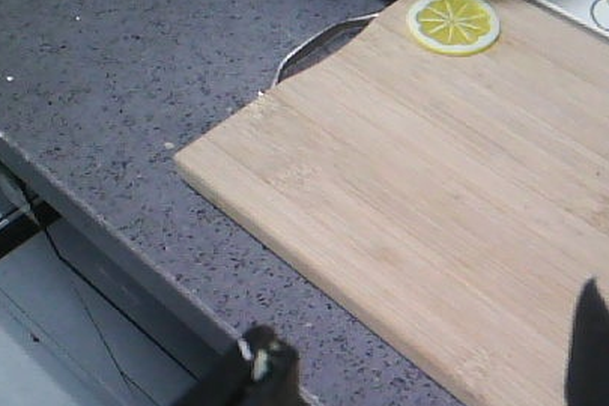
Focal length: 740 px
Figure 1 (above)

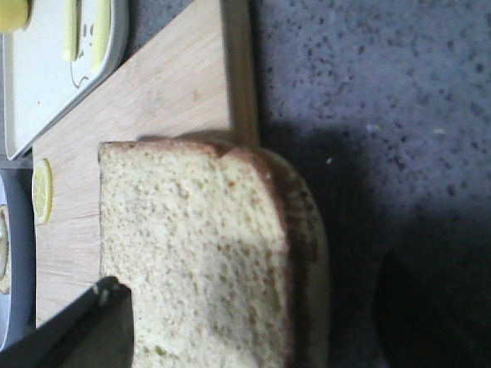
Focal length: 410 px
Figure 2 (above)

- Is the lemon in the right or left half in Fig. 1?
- right
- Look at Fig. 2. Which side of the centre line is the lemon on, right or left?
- left
